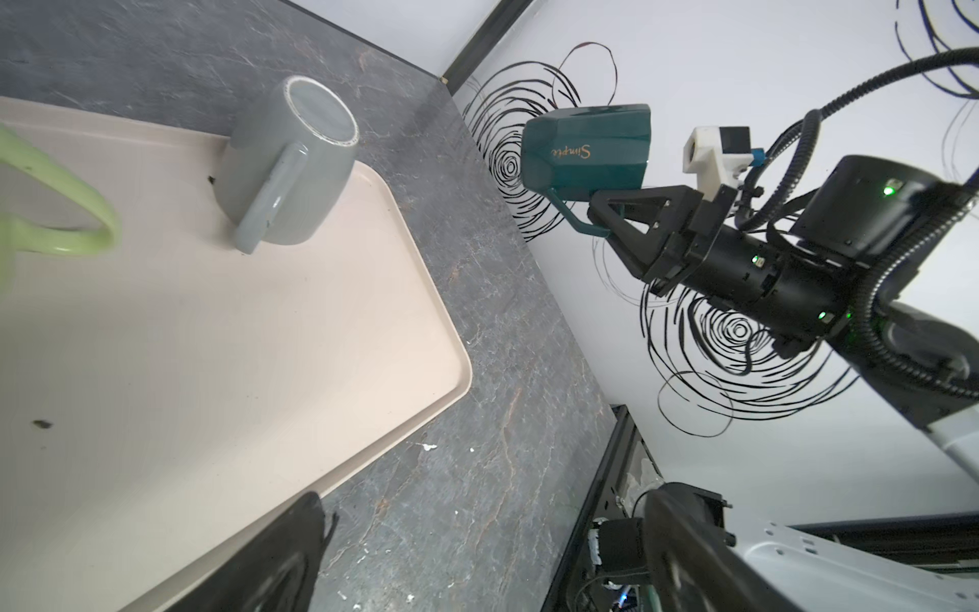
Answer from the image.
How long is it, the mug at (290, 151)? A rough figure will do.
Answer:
0.12 m.
